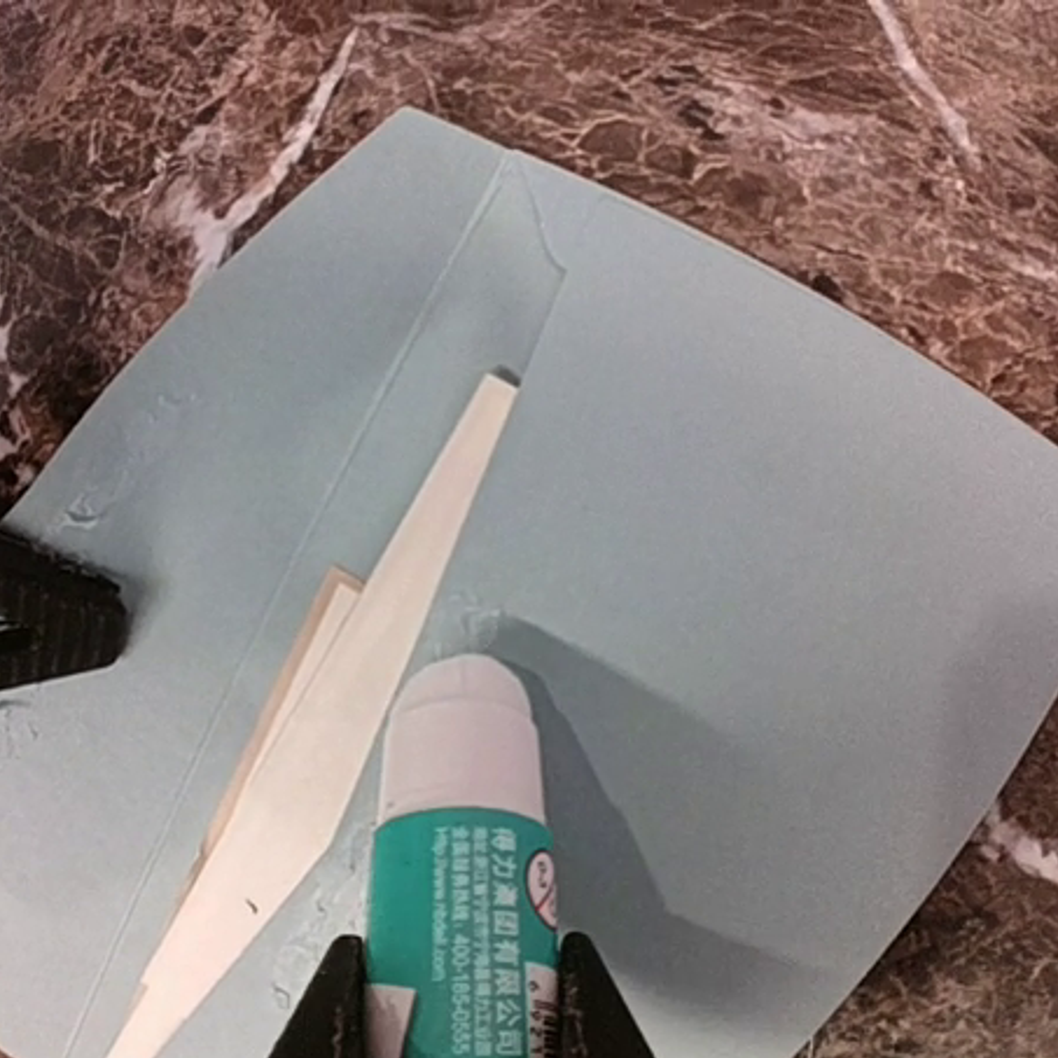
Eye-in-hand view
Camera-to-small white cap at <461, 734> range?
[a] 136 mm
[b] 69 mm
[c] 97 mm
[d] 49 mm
c
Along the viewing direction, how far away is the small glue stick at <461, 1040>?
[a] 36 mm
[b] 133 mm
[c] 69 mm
c
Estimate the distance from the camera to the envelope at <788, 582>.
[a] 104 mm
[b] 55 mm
a
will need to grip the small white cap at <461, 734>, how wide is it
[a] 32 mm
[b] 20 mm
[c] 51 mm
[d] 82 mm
b
